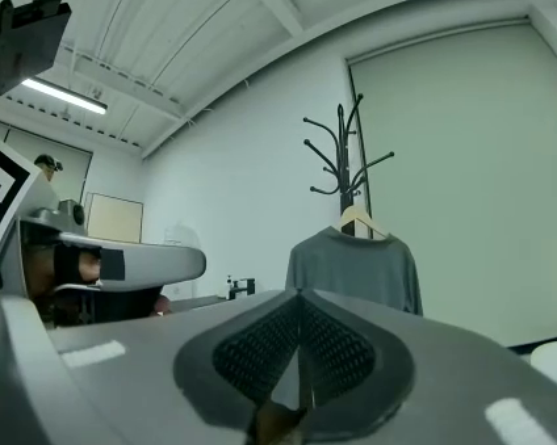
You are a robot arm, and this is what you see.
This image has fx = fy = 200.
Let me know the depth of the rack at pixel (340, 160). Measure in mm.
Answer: 705 millimeters
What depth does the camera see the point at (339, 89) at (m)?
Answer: 1.052 meters
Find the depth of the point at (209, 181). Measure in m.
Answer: 1.884 meters
